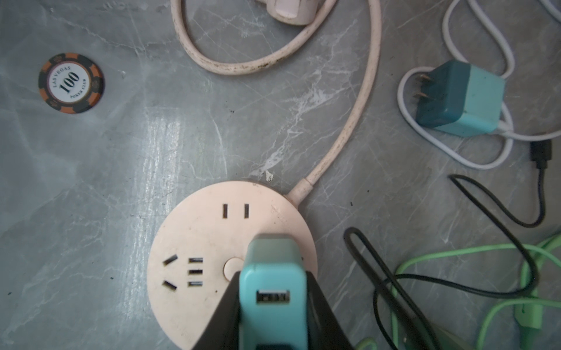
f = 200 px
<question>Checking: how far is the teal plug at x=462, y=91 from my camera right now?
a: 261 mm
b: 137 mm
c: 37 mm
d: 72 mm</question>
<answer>b: 137 mm</answer>
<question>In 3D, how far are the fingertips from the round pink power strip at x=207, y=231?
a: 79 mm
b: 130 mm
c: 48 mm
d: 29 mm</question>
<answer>c: 48 mm</answer>
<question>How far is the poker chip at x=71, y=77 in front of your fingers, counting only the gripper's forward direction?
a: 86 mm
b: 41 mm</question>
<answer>a: 86 mm</answer>
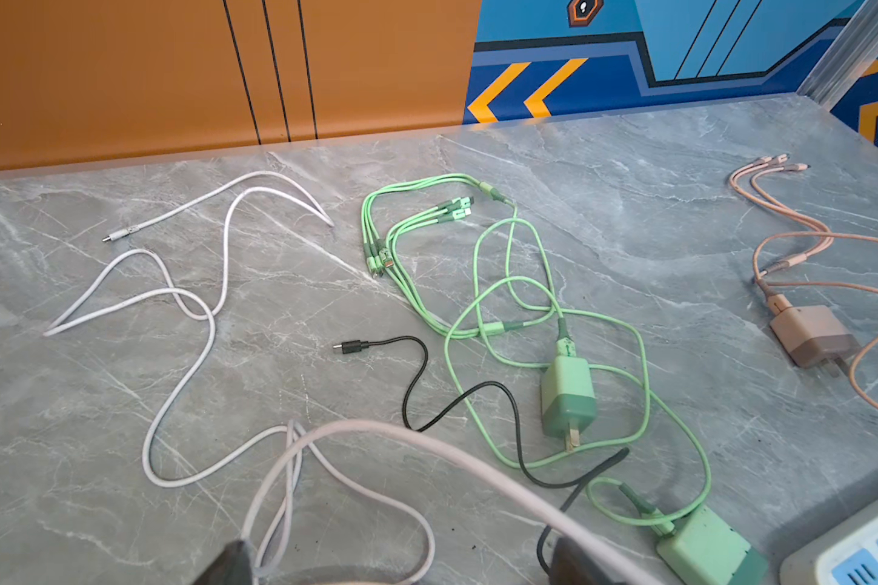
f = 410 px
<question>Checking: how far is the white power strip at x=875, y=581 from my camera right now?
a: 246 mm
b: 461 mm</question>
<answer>a: 246 mm</answer>
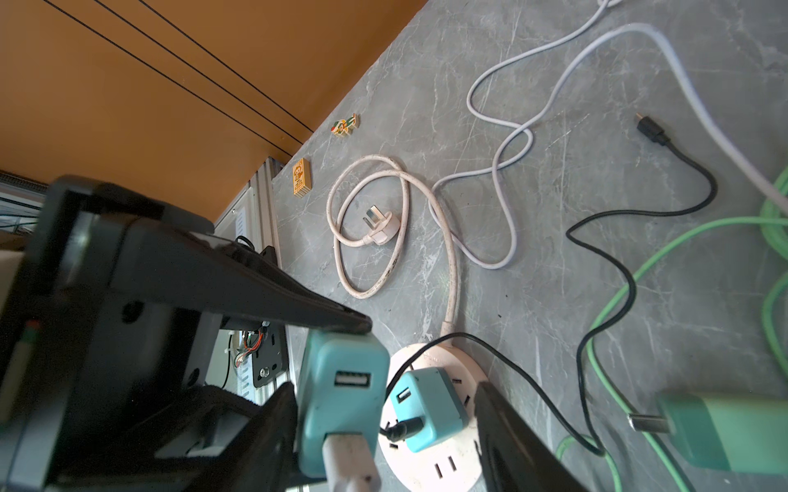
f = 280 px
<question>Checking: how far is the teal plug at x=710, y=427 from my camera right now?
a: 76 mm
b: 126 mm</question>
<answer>b: 126 mm</answer>
